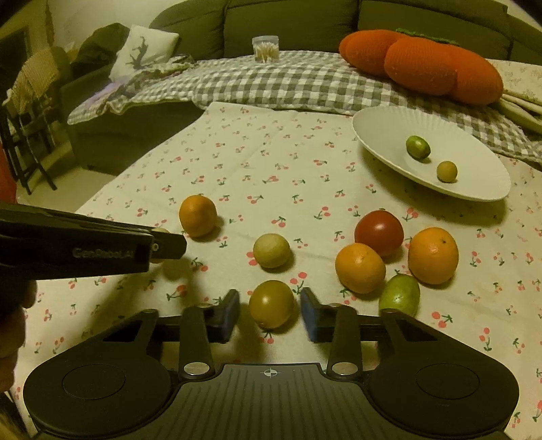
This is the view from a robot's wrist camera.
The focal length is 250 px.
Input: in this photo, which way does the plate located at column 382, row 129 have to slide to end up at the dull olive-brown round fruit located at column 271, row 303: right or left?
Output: left
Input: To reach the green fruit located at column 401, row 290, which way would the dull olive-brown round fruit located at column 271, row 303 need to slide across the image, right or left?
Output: right
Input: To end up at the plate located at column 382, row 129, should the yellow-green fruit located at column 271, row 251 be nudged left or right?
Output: right
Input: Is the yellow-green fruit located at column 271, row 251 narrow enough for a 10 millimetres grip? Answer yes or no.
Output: no
